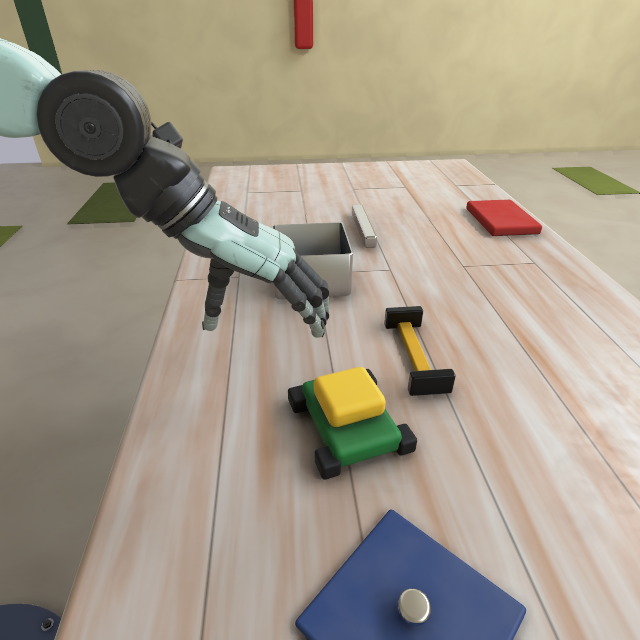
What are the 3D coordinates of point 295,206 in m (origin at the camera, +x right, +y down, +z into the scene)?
(-0.060, -0.277, 1.117)

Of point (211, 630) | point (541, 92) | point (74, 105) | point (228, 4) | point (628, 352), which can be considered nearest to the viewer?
point (74, 105)

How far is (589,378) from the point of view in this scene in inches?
23.98

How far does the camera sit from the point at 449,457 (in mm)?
505

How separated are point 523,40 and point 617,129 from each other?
1.361 m

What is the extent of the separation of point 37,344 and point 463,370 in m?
1.988

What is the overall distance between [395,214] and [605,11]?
4.249 metres

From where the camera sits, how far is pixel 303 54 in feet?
12.515

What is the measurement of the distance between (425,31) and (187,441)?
4.270 m

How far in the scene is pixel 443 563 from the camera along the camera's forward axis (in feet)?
1.319

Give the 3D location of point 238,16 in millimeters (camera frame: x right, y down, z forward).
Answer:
(-645, -2403, 3623)

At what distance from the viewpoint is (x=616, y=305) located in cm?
75.4

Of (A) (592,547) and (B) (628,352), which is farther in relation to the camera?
(B) (628,352)

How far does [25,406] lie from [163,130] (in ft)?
5.370

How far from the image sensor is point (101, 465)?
1481 mm

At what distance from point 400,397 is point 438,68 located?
13.740 feet

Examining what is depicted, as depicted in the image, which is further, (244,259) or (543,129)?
(543,129)

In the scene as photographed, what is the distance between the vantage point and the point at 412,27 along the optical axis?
12.391 ft

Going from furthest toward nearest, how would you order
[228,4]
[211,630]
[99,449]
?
[228,4] > [99,449] > [211,630]

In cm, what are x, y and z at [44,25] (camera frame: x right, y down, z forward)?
(-213.1, -227.8, 354.1)

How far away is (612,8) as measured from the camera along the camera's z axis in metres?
3.833

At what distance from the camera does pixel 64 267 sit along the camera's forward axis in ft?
8.456

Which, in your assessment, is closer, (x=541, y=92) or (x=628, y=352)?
(x=628, y=352)
